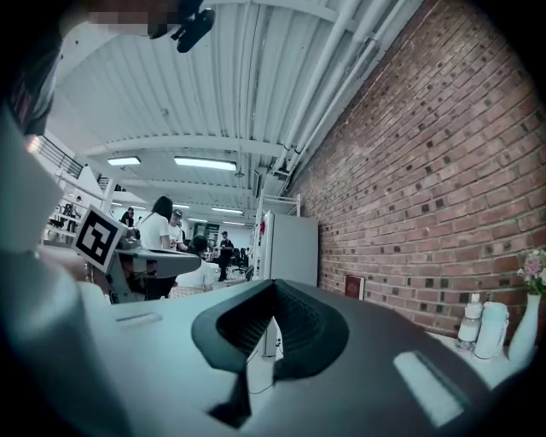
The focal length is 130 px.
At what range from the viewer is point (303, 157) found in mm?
2133

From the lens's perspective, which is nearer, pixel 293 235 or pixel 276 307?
pixel 276 307

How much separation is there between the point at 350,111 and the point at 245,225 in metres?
3.860

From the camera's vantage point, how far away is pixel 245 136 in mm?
1903

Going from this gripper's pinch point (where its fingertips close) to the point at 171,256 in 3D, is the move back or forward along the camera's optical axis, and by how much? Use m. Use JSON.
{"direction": "forward", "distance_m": 0.031}

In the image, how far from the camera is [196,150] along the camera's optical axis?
2213 mm

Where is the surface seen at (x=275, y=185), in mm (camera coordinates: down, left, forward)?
(-683, 7, 2838)

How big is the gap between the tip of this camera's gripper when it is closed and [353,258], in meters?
0.982

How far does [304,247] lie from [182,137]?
8.586 ft

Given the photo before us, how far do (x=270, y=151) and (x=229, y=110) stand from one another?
0.899 metres

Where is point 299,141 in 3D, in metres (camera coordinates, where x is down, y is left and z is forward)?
(-0.976, -0.307, 1.526)

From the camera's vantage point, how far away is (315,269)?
1201 millimetres

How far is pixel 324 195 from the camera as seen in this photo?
137.7 cm

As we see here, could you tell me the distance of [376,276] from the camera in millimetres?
621

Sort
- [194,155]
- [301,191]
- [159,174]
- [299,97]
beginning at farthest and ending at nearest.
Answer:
[159,174]
[194,155]
[301,191]
[299,97]

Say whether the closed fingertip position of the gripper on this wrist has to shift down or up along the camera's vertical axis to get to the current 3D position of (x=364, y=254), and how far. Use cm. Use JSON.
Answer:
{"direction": "down", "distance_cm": 21.0}

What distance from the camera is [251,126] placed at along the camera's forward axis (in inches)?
69.14

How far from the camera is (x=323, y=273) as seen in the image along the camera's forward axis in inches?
46.84

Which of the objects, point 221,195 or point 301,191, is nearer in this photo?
point 301,191

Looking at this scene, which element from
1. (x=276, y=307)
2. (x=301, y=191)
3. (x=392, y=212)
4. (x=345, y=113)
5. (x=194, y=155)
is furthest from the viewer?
(x=194, y=155)

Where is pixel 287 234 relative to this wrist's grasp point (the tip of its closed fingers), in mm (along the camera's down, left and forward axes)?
(124, -119, 1121)

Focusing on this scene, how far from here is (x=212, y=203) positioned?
12.740 ft

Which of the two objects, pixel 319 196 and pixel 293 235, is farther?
pixel 319 196

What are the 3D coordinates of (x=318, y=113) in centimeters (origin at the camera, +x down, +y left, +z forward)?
(-105.6, -44.6, 108.8)

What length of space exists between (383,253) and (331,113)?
56.20 inches

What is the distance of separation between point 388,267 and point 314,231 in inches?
30.91

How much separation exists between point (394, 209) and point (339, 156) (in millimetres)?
779
